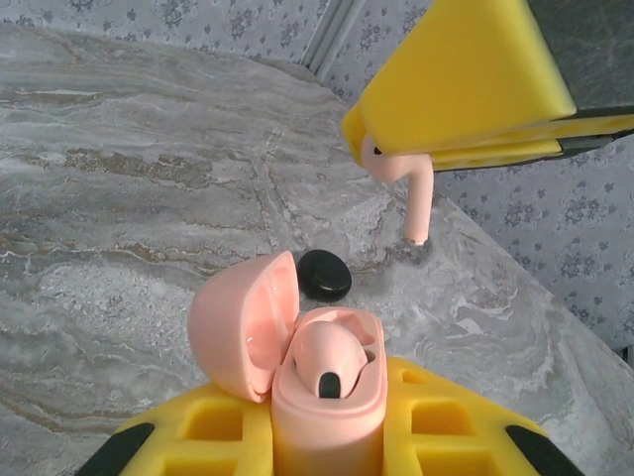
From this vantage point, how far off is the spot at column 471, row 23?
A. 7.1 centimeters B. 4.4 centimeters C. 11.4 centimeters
A
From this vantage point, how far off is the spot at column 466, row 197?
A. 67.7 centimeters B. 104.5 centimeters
A
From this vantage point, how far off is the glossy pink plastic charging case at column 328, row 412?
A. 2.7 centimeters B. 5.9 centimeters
B
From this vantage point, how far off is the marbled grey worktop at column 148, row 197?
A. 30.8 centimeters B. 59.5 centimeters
A
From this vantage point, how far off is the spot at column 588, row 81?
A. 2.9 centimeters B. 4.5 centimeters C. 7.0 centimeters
C
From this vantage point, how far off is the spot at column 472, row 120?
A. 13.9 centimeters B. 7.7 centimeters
B
